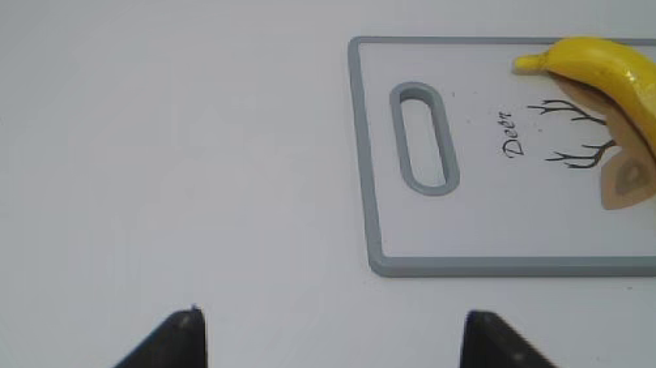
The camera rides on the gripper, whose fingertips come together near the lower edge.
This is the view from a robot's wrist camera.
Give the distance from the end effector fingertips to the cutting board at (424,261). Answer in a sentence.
Measured from the fingertips, the cutting board at (424,261) is 279 millimetres away.
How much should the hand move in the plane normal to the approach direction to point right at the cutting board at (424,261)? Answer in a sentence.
The in-plane displacement from the gripper axis to the cutting board at (424,261) amounts to 58 millimetres right and 106 millimetres down.
